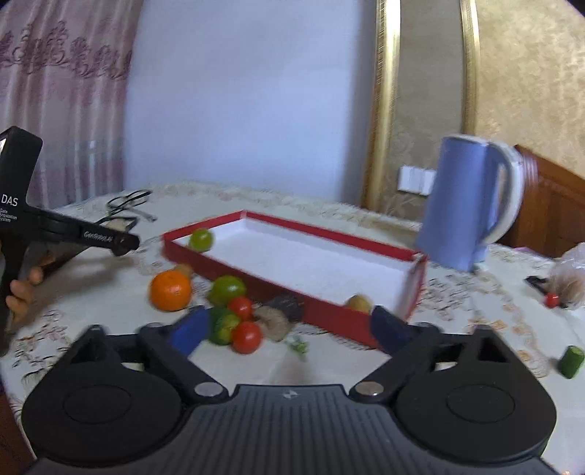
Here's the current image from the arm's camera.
Input: Work out how far the point at column 495, row 178 is from the camera's viewpoint.
a: 35.3 cm
b: 16.3 cm
Output: a
Input: If I'm looking through this camera, how far away is the point at column 195, row 159?
a: 116.3 cm
b: 62.1 cm
Output: a
Input: For my depth test, please say which of the point at column 220, row 179 and the point at column 370, row 208 is the farther object.
a: the point at column 370, row 208
b: the point at column 220, row 179
Output: b
Input: farther from camera: the point at column 282, row 297 than the point at column 70, row 175?
a: No
b: Yes
Output: a
Input: camera to the point at column 381, row 156 distance pls
a: 90.2 cm
b: 27.2 cm
c: 49.5 cm
Output: a
